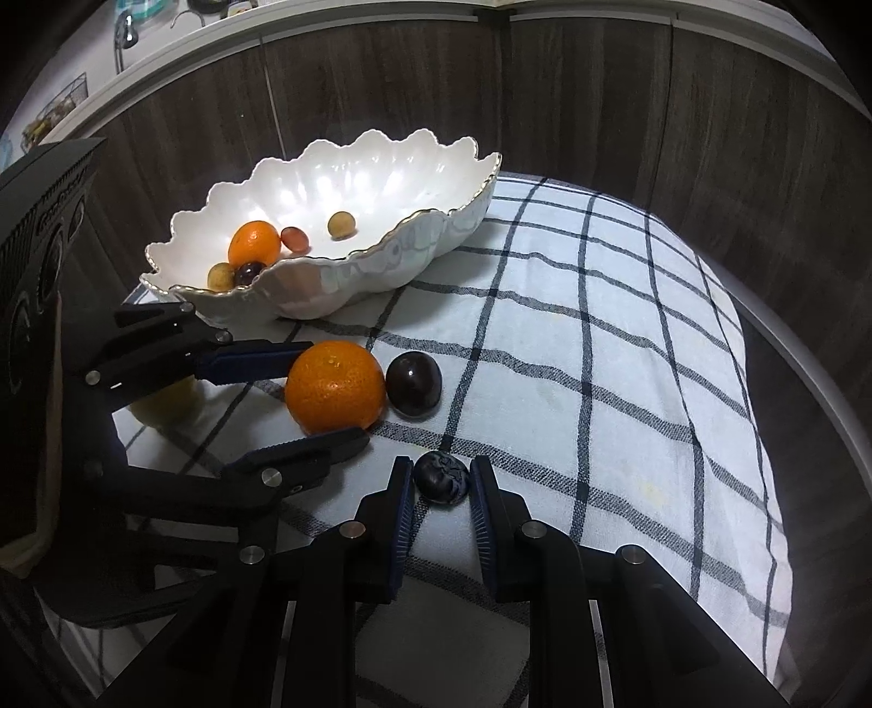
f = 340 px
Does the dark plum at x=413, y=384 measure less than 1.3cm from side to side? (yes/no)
no
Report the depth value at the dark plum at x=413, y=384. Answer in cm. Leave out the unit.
14.0
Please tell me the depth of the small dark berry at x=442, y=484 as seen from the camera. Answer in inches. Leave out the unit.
4.4
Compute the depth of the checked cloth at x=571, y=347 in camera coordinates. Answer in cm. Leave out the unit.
16.9
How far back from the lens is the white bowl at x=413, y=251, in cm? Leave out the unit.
15.4
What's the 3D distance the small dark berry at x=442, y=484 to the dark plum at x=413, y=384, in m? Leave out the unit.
0.046
